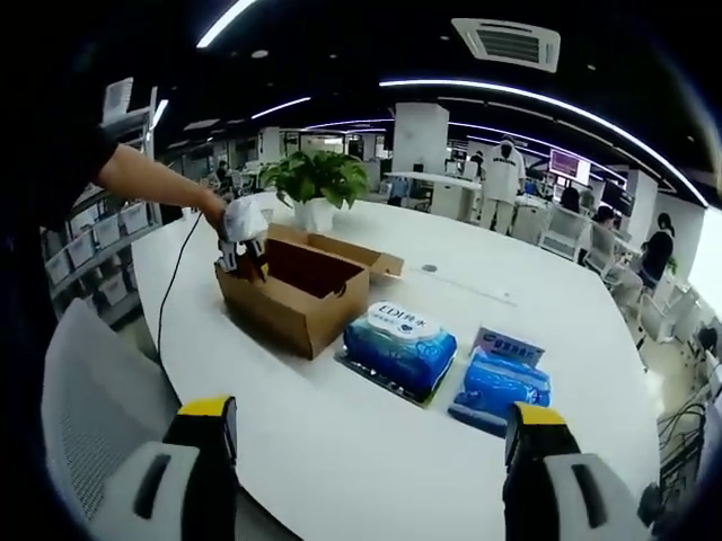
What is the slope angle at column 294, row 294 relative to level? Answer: 2°
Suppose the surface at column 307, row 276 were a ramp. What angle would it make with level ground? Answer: 81°
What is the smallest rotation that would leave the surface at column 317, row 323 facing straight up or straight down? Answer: 90°
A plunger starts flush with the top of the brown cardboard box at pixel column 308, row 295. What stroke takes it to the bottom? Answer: 8.7 cm
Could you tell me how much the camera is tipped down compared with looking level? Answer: 28°
